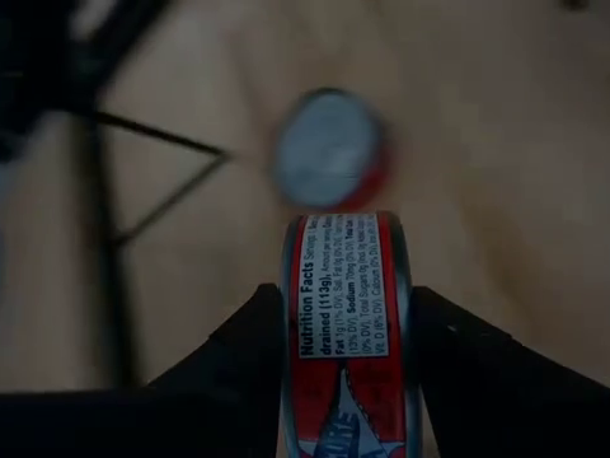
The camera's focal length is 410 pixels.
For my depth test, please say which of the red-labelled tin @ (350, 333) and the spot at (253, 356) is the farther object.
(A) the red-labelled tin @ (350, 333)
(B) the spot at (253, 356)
(A) the red-labelled tin @ (350, 333)

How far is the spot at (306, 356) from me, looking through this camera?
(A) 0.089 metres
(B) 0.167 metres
(A) 0.089 metres

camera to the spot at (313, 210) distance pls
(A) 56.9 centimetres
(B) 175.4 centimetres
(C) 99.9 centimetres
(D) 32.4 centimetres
(D) 32.4 centimetres

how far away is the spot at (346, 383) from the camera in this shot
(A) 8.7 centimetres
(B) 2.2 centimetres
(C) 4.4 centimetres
(A) 8.7 centimetres

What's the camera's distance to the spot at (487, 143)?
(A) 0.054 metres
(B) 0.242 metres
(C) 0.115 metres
(B) 0.242 metres

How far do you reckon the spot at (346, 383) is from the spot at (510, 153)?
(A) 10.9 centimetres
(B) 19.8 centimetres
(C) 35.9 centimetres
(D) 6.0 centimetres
(B) 19.8 centimetres

